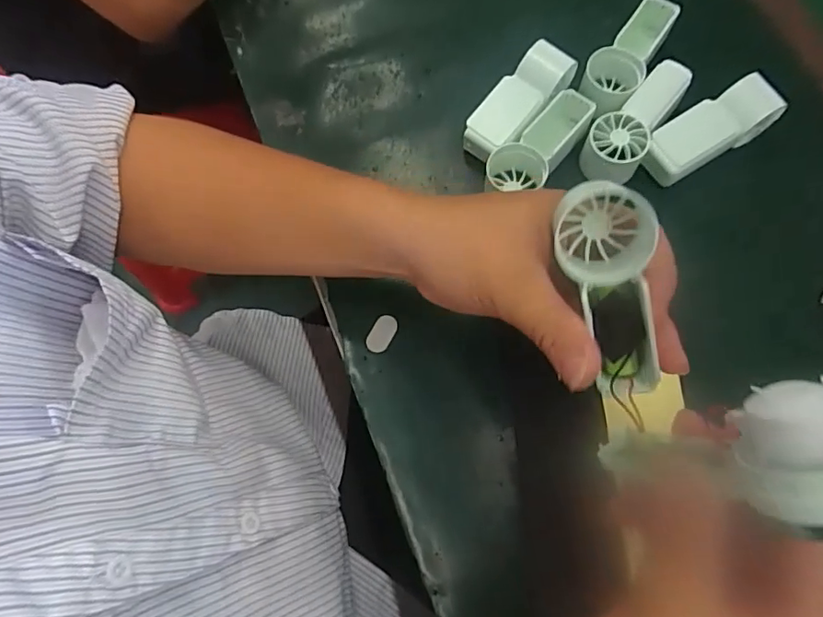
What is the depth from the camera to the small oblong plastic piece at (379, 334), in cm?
35.5
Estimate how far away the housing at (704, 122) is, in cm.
36.8
